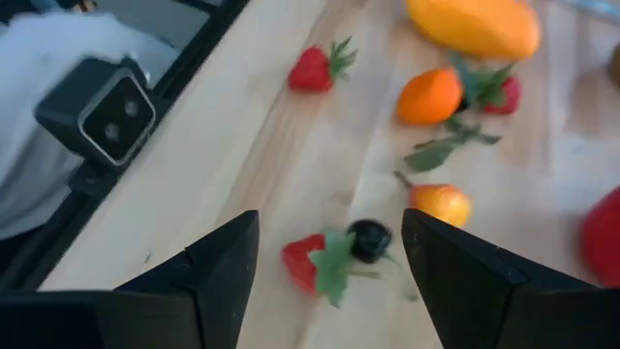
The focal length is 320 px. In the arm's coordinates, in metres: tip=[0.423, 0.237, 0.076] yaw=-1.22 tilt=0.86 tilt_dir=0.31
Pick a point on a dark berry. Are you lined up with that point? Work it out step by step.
Dark berry: at (373, 234)
Where the gripper would land, going straight down: (325, 262)
Offset right in the picture ≈ 0.029 m
Offset up in the picture ≈ 0.018 m
Picture right, in the arm's axes = (cos(yaw), sin(yaw)) = (cos(-1.22), sin(-1.22)) = (0.344, -0.939)
Picture up, in the arm's axes = (-sin(yaw), cos(yaw)) = (0.939, 0.344)
Move = offset right × picture right + offset up × picture up = 0.029 × (0.344, -0.939) + 0.018 × (0.939, 0.344) = (0.027, -0.021) m
Goal = tip + move = (0.423, 0.237) + (0.027, -0.021) = (0.450, 0.216) m
Distance to move = √(0.027² + (-0.021)²) = 0.034 m
Lined up (within 0.02 m)? 0.034 ≥ 0.02, so no
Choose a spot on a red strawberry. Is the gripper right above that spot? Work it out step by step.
Red strawberry: at (317, 71)
Where the gripper would land, going straight down: (325, 262)
Offset right in the picture ≈ -0.002 m
Offset up in the picture ≈ 0.133 m
Picture right, in the arm's axes = (cos(yaw), sin(yaw)) = (cos(-1.22), sin(-1.22)) = (0.344, -0.939)
Picture up, in the arm's axes = (-sin(yaw), cos(yaw)) = (0.939, 0.344)
Move = offset right × picture right + offset up × picture up = -0.002 × (0.344, -0.939) + 0.133 × (0.939, 0.344) = (0.124, 0.048) m
Goal = tip + move = (0.423, 0.237) + (0.124, 0.048) = (0.547, 0.285) m
Distance to move = √(0.124² + 0.048²) = 0.133 m
Lined up (within 0.02 m)? 0.133 ≥ 0.02, so no
